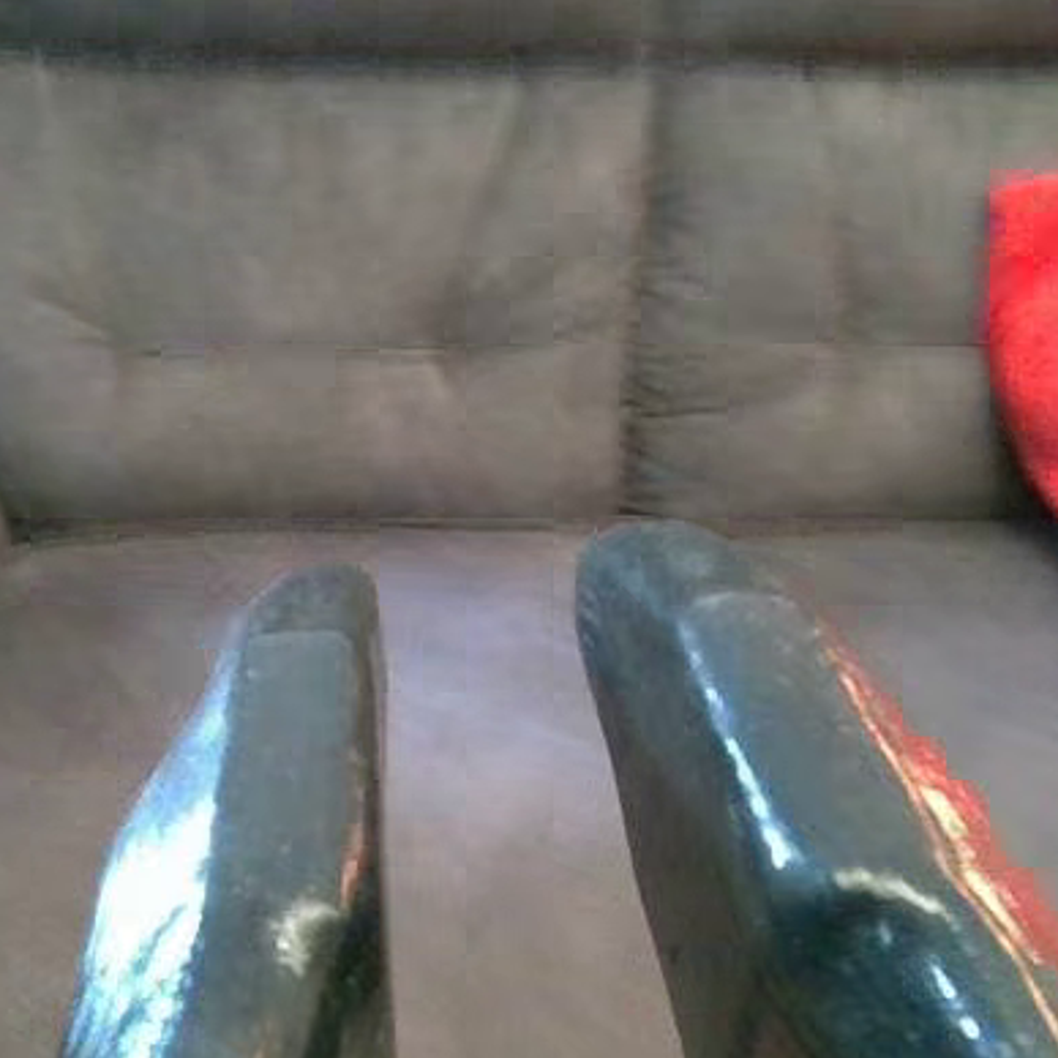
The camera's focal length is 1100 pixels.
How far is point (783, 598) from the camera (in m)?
0.076
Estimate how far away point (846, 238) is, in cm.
76.1
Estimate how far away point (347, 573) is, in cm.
8.9
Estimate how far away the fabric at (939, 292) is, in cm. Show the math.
True span ≈ 30.8 cm
Endpoints: (939, 69), (939, 516)
Span in the image = 516 - 69 = 447 px
Distance = focal length * true span / span in the image = 1100 * 30.8 / 447 = 75.8 cm
